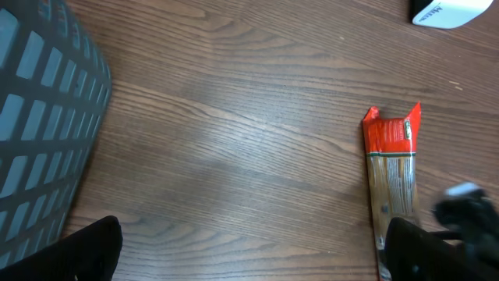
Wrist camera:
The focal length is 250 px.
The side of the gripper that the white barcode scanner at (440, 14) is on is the right.
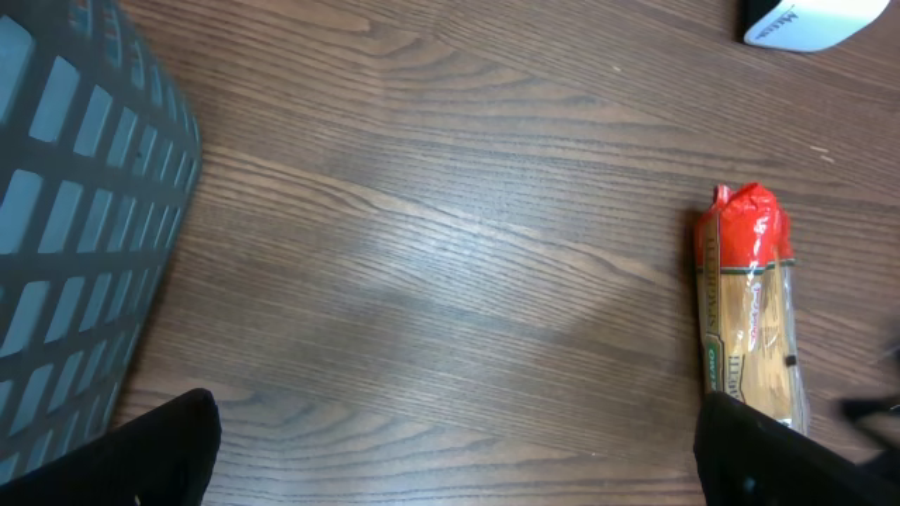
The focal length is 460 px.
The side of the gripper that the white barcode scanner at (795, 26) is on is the right.
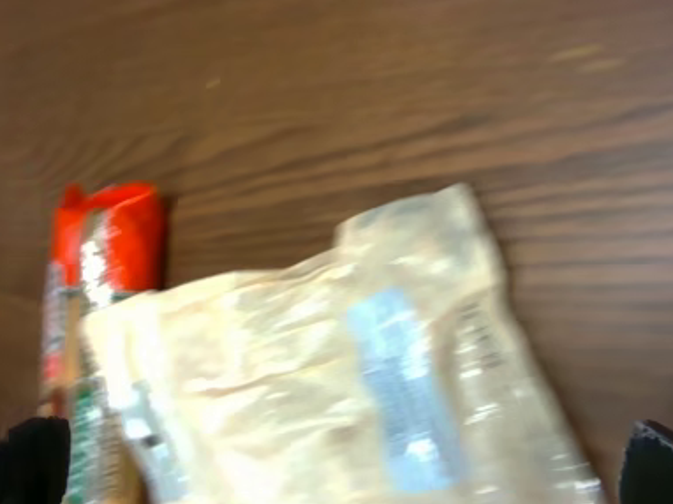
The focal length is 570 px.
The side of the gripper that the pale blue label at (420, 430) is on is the right.
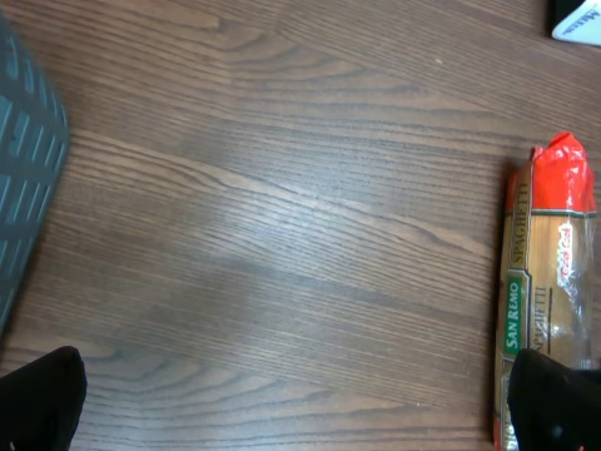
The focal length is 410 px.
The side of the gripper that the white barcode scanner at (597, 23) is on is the right.
